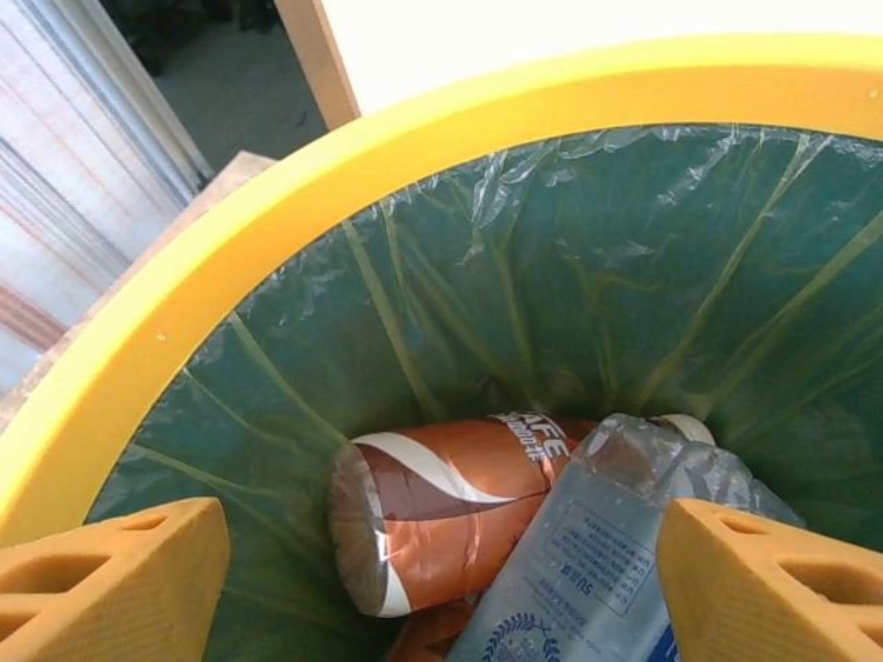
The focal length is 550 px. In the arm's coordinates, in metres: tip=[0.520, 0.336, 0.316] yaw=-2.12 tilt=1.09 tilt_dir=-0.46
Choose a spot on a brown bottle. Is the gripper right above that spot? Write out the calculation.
Brown bottle: pixel (442, 504)
Going straight down, the gripper lands at: (487, 596)
Error right in the image ≈ -0.012 m
Error up in the image ≈ 0.023 m
Image right, in the arm's axes = (cos(yaw), sin(yaw)) = (cos(-2.12), sin(-2.12)) = (-0.522, -0.853)
Image up, in the arm's axes = (-sin(yaw), cos(yaw)) = (0.853, -0.522)
Move = error right · image right + error up · image up = -0.012 · (-0.522, -0.853) + 0.023 · (0.853, -0.522) = (0.026, -0.002) m
Goal = tip + move = (0.520, 0.336) + (0.026, -0.002) = (0.546, 0.334) m
Length of the move = √(0.026² + (-0.002)²) = 0.026 m
Lined up (within 0.02 m)? 0.026 ≥ 0.02, so no
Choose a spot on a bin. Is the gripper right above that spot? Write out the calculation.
Bin: pixel (209, 264)
Going straight down, the gripper lands at: (487, 596)
Error right in the image ≈ -0.057 m
Error up in the image ≈ 0.061 m
Image right, in the arm's axes = (cos(yaw), sin(yaw)) = (cos(-2.12), sin(-2.12)) = (-0.522, -0.853)
Image up, in the arm's axes = (-sin(yaw), cos(yaw)) = (0.853, -0.522)
Move = error right · image right + error up · image up = -0.057 · (-0.522, -0.853) + 0.061 · (0.853, -0.522) = (0.082, 0.017) m
Goal = tip + move = (0.520, 0.336) + (0.082, 0.017) = (0.602, 0.353) m
Length of the move = √(0.082² + 0.017²) = 0.084 m
Lined up (within 0.02 m)? 0.084 ≥ 0.02, so no
